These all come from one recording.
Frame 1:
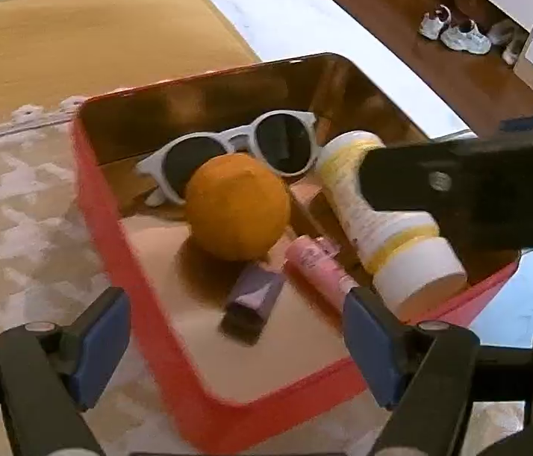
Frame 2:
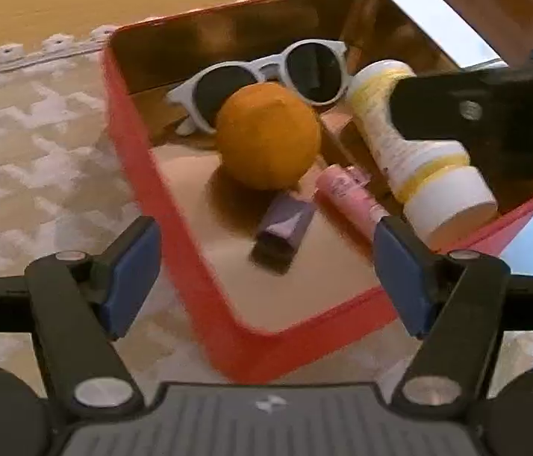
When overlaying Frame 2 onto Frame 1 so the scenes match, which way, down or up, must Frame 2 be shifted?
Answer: down
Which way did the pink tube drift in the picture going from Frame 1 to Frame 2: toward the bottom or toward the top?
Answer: toward the top
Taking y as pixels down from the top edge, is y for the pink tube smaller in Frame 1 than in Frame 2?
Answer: no
